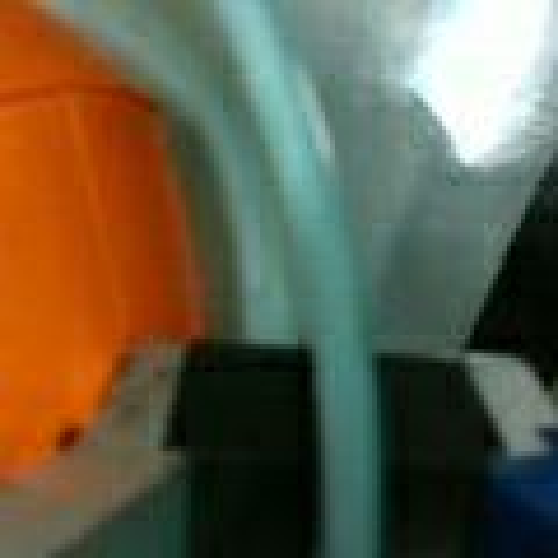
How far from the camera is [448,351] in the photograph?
0.487 feet

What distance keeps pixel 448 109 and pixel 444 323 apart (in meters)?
0.045

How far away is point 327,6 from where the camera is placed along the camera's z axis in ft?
0.516

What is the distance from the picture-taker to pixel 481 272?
144mm

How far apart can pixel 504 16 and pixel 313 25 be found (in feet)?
0.136

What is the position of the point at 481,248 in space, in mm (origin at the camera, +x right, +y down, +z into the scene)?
(37, -11, 144)

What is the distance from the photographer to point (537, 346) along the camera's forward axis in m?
0.141

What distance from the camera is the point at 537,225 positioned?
0.137m

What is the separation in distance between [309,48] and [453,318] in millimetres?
69

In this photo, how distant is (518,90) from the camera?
140 millimetres

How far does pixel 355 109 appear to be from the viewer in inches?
6.21

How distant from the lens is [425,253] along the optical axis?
0.151 metres

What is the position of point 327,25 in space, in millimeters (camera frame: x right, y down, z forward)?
(6, -62, 158)

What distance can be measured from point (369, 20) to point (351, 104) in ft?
0.059

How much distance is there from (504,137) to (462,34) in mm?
24

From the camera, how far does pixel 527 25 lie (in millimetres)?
139

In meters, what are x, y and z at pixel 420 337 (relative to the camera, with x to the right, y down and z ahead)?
(0.026, 0.007, 0.153)
